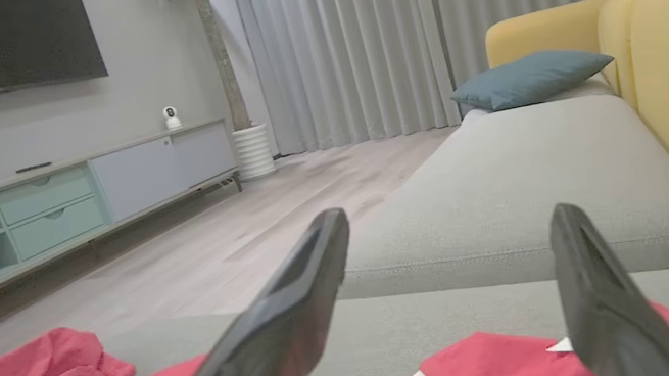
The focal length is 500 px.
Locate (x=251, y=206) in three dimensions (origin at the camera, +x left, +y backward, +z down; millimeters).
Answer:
(449, -3002, 106)

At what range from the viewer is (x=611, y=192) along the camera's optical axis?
66.5 centimetres

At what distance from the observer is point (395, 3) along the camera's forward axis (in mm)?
3811

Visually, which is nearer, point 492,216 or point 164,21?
point 492,216

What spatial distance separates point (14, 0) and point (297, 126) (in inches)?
85.59

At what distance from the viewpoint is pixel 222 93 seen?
4041 mm

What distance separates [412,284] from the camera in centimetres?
69.9

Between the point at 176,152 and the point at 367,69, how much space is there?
1679mm

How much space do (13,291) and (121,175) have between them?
0.683 meters

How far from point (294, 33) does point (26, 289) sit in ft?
8.580

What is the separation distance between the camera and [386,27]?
3895mm

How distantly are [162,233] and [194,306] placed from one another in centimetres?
126.8

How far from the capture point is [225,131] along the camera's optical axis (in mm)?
3467

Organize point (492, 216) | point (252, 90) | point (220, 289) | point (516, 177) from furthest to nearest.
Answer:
1. point (252, 90)
2. point (220, 289)
3. point (516, 177)
4. point (492, 216)

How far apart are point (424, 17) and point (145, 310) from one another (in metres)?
2.844

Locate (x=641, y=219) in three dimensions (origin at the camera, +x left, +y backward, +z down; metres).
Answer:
(-0.396, -0.591, 0.041)

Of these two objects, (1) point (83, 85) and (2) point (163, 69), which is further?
(2) point (163, 69)

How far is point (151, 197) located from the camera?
2.882 m

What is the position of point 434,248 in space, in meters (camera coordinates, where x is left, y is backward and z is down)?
(-0.141, -0.707, 0.087)

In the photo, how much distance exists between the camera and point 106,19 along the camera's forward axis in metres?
3.262

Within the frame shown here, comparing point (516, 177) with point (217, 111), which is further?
point (217, 111)

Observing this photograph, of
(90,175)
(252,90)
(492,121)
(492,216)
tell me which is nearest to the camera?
(492,216)

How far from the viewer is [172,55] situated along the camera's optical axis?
366.9 centimetres
